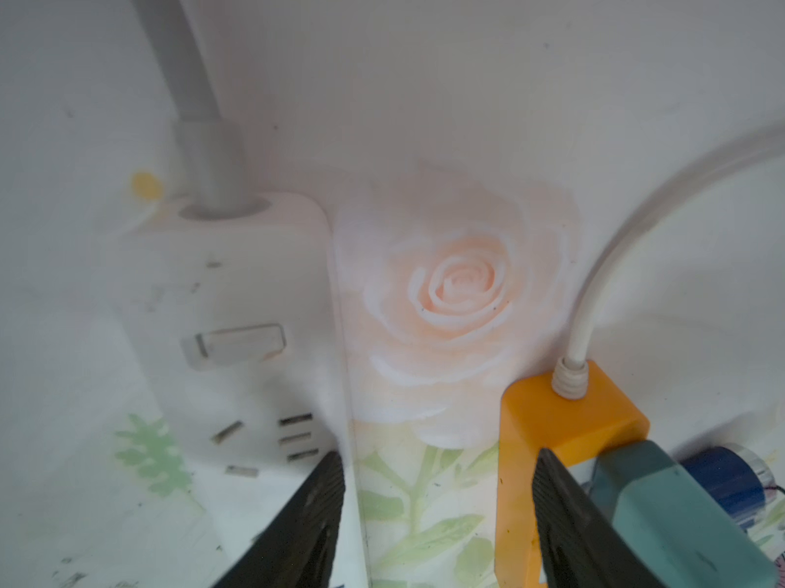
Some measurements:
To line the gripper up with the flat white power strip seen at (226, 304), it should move 4.7cm left and 5.2cm up.
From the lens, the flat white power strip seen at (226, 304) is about 7.2cm away.
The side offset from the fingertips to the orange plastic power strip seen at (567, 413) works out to 5.0cm right.
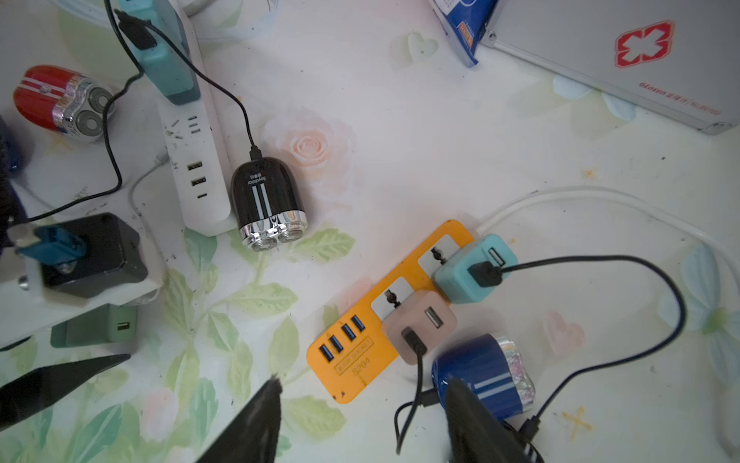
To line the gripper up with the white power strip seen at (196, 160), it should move 14.7cm left and 4.7cm up.
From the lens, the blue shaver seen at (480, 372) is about 19.3cm away.
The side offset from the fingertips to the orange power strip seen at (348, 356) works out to 1.2cm left.
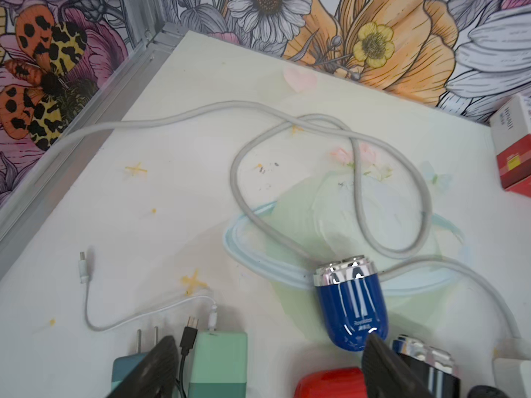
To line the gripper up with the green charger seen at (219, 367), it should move 3.9cm left and 9.0cm down.
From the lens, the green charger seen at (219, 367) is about 18.2cm away.
